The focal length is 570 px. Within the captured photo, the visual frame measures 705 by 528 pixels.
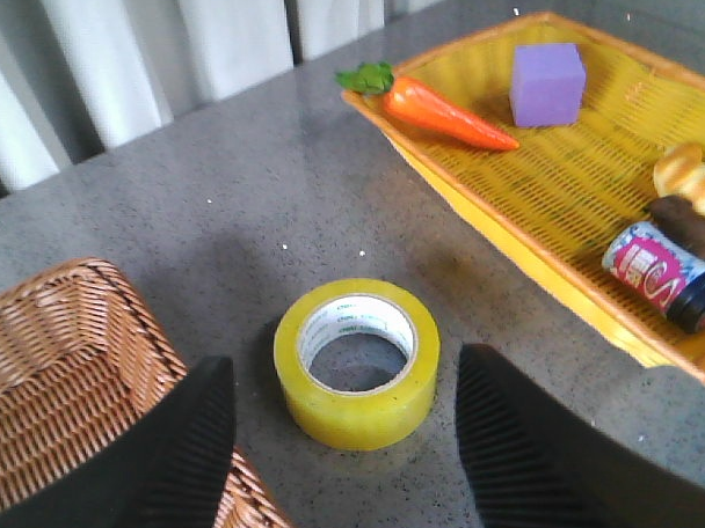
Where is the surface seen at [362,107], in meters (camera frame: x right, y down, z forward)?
(0.009, -0.149, 0.534)

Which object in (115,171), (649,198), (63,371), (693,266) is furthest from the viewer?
(115,171)

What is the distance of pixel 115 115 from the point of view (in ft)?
2.039

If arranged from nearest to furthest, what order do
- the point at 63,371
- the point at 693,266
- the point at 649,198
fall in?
1. the point at 693,266
2. the point at 63,371
3. the point at 649,198

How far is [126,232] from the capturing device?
54.6 cm

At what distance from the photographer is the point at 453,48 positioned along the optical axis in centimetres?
56.5

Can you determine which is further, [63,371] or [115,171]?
[115,171]

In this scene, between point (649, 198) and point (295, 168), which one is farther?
point (295, 168)

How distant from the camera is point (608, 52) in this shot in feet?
1.876

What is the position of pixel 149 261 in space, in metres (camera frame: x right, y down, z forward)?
(-0.184, -0.003, 0.520)

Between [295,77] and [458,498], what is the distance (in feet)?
1.710

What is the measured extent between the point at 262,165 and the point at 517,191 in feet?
0.849

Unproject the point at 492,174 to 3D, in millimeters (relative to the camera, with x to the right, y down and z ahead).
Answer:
(131, -85, 531)

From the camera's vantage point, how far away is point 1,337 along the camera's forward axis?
0.417m

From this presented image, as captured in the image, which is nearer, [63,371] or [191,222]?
[63,371]

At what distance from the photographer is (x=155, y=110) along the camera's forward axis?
63.3 cm

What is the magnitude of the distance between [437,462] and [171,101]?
485 millimetres

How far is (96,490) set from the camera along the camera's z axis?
0.072m

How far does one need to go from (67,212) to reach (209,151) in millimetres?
152

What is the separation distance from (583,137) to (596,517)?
0.552m

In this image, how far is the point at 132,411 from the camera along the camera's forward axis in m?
0.411

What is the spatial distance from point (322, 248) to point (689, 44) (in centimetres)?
54.2

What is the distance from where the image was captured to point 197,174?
59.1cm
